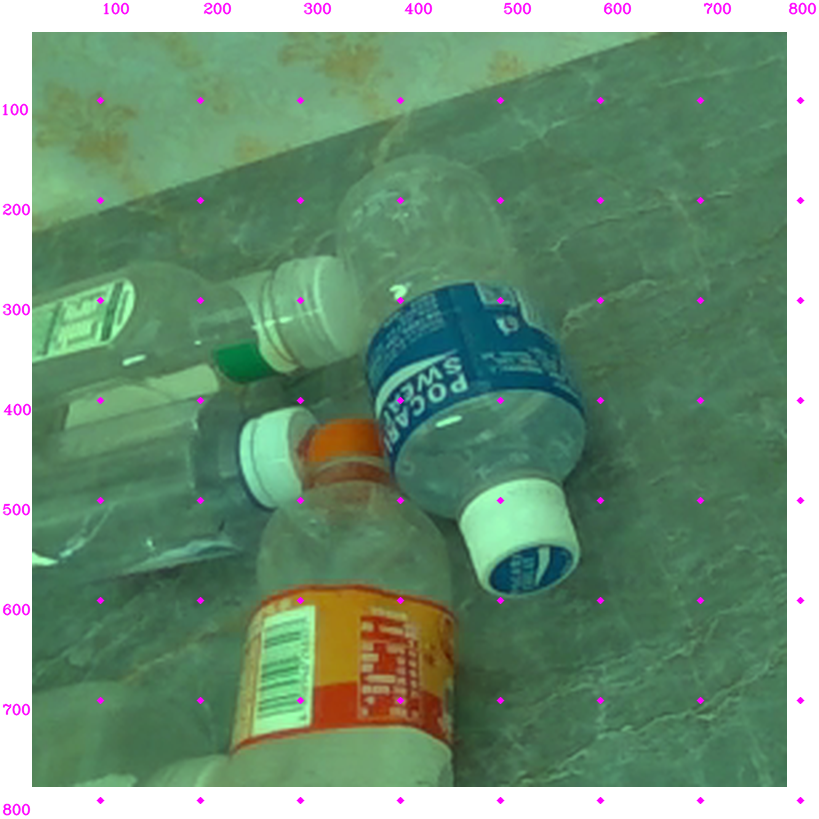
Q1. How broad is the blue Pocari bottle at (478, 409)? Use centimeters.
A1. 5.9 cm.

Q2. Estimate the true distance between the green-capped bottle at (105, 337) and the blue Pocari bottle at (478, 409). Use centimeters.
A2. 16.3 cm.

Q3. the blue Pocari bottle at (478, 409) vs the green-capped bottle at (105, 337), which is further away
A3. The green-capped bottle.

